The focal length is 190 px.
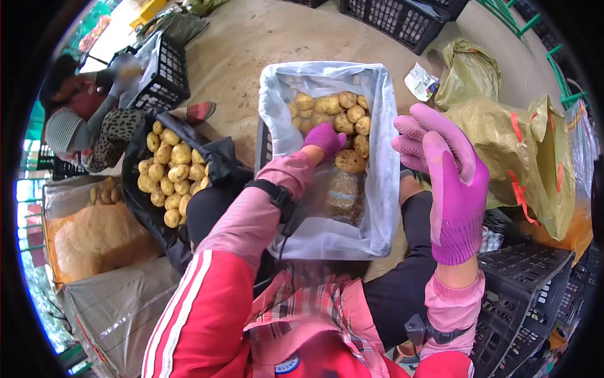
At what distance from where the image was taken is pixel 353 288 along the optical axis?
404 mm

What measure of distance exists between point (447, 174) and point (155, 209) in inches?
30.90

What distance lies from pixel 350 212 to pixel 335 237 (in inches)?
8.53

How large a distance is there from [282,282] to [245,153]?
1.711ft

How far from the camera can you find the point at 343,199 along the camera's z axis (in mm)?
679

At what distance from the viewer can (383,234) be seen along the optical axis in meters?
0.429

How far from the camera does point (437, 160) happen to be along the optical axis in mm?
122

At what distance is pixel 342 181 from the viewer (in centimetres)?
67.9

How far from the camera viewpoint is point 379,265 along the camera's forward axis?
67.9cm

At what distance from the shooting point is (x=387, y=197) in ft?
1.388

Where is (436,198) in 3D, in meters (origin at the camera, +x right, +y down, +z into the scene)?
(0.101, -0.004, 0.133)

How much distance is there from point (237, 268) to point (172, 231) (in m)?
0.488

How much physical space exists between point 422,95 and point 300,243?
76.6cm

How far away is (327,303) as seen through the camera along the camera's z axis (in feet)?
1.316

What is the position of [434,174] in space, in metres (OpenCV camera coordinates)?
(0.097, -0.023, 0.128)

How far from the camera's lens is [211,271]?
0.609 feet

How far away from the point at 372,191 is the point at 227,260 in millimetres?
442

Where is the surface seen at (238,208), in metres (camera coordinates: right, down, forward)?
(-0.105, 0.007, 0.267)
